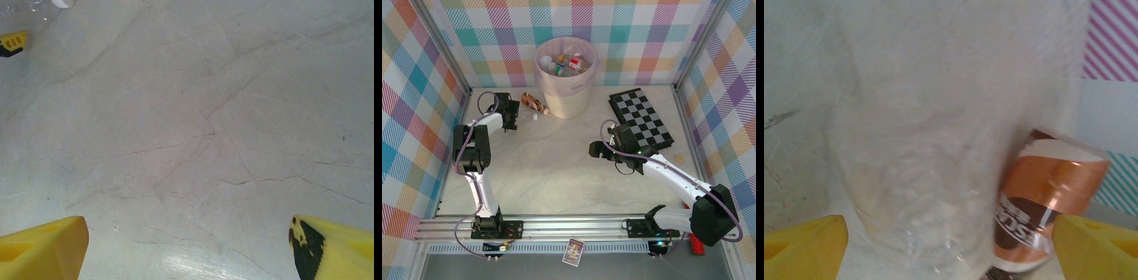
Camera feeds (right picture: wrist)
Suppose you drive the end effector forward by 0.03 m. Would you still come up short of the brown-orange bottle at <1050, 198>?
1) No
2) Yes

2

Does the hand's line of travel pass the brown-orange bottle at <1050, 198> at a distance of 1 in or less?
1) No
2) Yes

1

